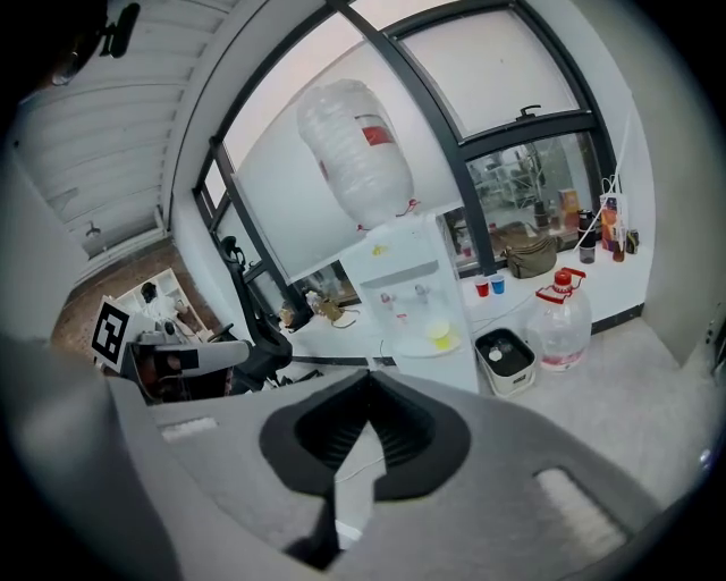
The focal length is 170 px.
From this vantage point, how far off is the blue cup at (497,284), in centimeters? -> 68.3
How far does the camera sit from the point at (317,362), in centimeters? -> 152.5
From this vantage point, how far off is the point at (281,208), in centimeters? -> 127.7
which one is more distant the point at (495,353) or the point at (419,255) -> point at (495,353)
